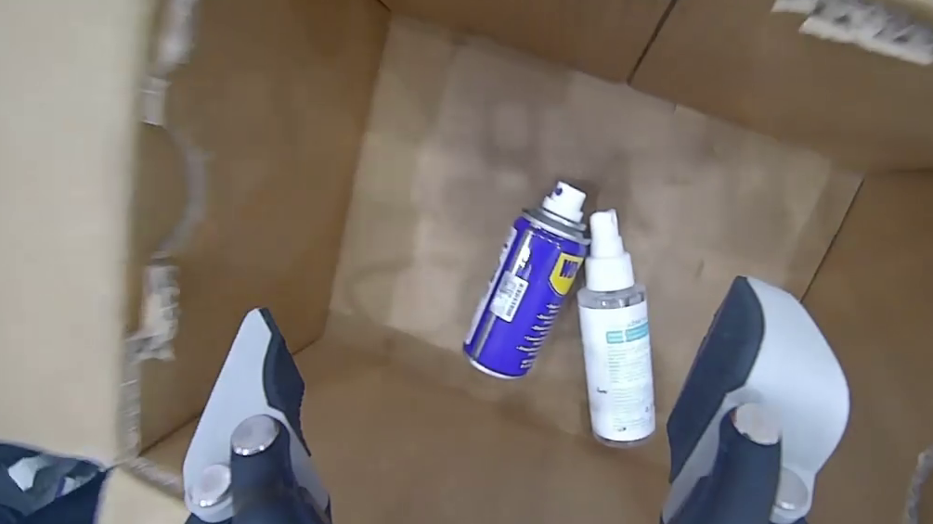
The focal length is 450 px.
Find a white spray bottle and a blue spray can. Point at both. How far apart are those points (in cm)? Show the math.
White spray bottle: pixel (617, 351), depth ≈ 25.4 cm
Blue spray can: pixel (529, 286), depth ≈ 24.9 cm
Difference across the image ≈ 6.2 cm
Depth difference = 25.4 - 24.9 = 0.5 cm
Total distance = sqrt(difference across the image^2 + depth difference^2) = sqrt(6.2^2 + 0.5^2) = 6.2 cm
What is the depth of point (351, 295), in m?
0.313
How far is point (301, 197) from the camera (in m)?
0.240
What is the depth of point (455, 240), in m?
0.292
